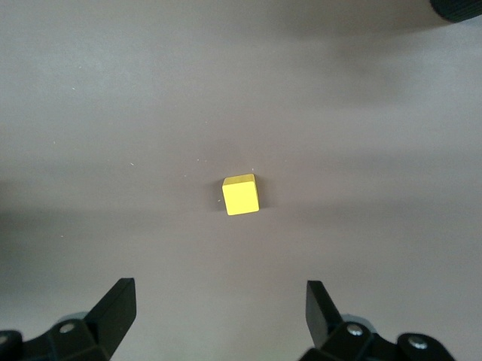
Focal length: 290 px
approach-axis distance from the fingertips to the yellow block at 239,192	28 cm
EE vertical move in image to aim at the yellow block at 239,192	Up
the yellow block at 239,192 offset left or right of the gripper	1 cm right
